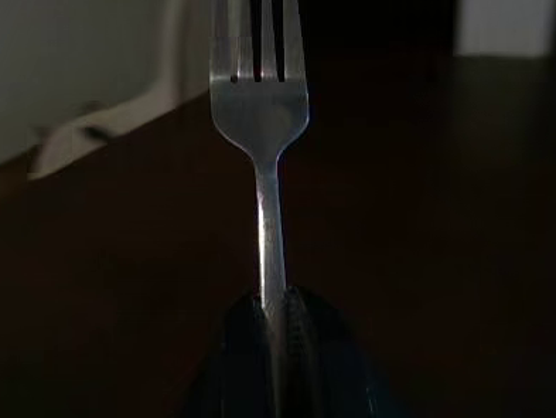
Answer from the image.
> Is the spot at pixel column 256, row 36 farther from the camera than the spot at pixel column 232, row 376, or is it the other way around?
spot at pixel column 256, row 36
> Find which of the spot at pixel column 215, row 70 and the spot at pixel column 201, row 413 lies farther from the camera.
spot at pixel column 215, row 70
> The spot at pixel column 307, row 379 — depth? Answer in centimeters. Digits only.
8.2
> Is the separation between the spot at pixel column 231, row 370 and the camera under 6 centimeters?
No.
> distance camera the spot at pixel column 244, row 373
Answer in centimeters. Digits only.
7.9
